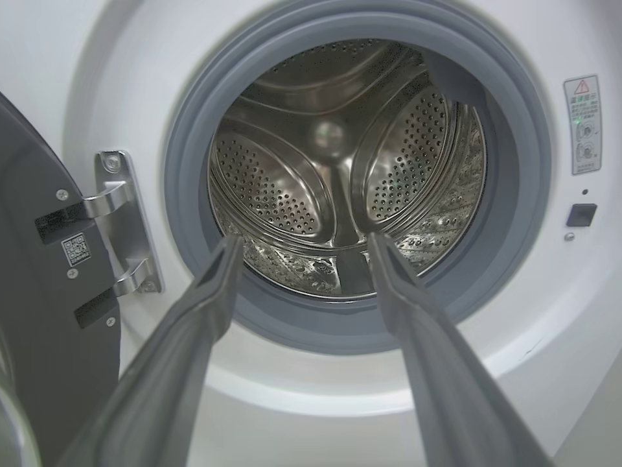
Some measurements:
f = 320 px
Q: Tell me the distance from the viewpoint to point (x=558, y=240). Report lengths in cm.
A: approx. 30.1 cm
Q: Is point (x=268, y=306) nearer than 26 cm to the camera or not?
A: no
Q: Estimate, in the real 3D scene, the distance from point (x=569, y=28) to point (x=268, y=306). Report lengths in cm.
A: approx. 36.0 cm
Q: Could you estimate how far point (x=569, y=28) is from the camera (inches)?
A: approx. 8.5 in
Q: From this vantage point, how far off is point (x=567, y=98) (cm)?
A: approx. 24.0 cm
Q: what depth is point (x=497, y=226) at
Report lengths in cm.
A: approx. 31.4 cm
